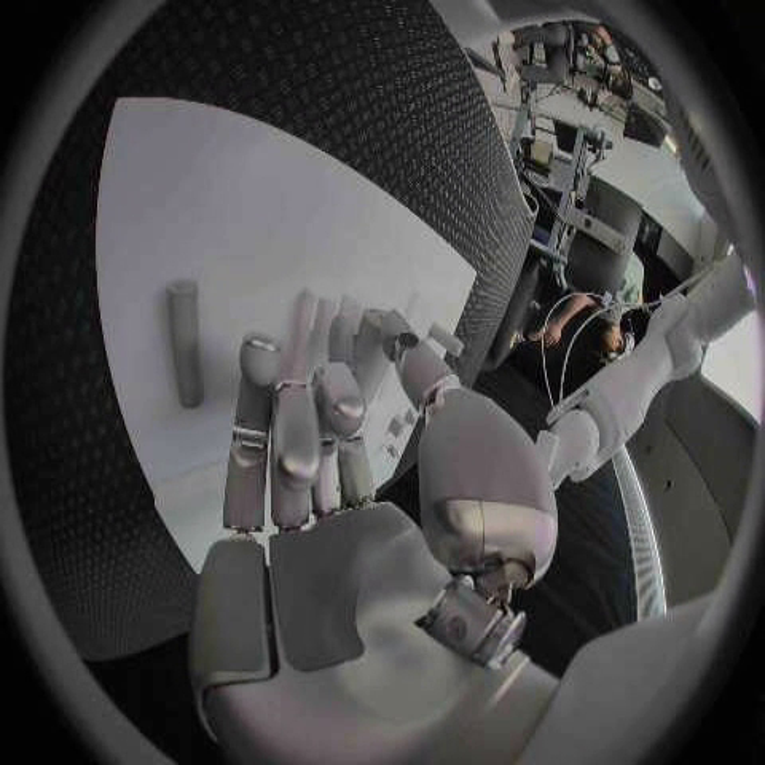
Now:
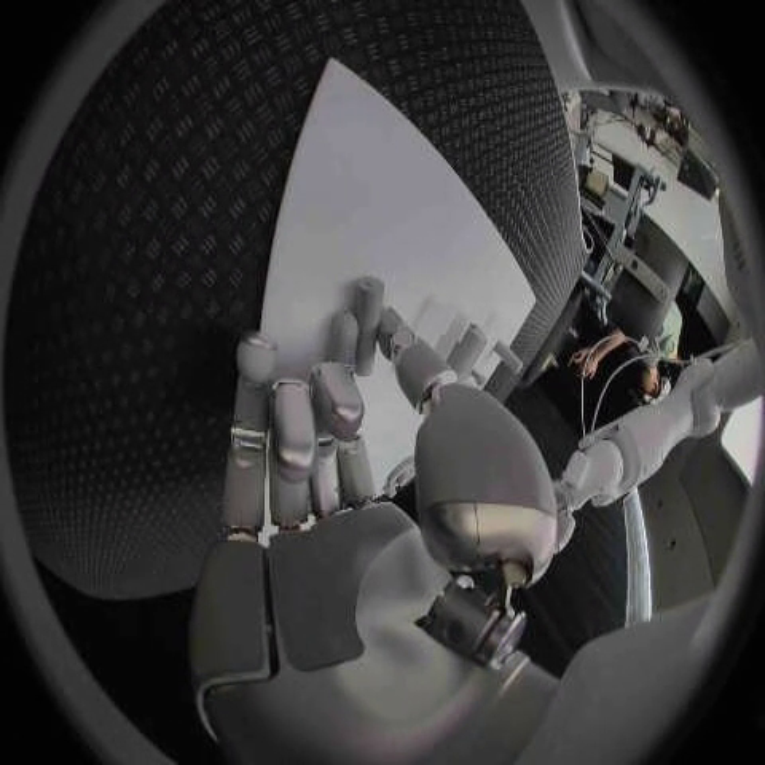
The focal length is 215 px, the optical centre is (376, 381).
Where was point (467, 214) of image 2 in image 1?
[327, 180]
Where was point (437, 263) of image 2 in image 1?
[298, 249]
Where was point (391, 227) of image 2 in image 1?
[216, 226]
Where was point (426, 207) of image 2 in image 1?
[258, 189]
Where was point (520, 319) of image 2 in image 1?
[459, 296]
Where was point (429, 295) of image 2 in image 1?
[300, 289]
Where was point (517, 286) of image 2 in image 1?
[440, 257]
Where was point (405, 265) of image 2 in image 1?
[250, 262]
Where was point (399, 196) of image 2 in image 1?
[217, 190]
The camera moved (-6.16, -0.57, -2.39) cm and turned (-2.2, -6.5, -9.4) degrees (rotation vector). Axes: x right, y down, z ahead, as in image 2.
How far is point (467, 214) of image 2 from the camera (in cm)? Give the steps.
Match in image 1: (327, 180)
Lens distortion: too large to triangulate
Estimated depth ≈ 11.9 cm
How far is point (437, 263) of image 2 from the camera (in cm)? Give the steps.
Match in image 1: (298, 249)
Lens distortion: too large to triangulate
Estimated depth ≈ 13.2 cm
